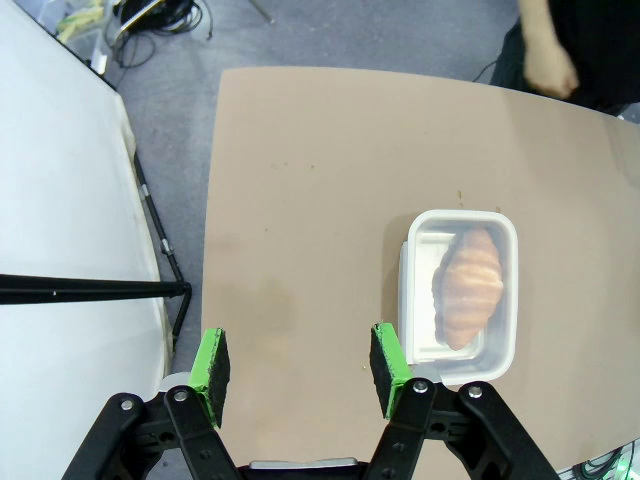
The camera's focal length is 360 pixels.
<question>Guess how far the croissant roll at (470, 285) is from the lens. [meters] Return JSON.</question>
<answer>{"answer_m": 0.421}</answer>
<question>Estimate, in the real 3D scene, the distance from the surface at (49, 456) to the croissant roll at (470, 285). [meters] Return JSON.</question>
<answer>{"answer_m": 0.830}</answer>
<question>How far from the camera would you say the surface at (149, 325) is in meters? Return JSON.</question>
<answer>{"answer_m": 1.182}</answer>
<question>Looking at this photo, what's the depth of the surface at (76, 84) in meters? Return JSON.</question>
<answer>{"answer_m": 1.071}</answer>
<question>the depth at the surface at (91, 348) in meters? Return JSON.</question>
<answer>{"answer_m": 0.786}</answer>
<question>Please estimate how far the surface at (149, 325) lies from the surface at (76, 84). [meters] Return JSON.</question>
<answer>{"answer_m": 0.953}</answer>
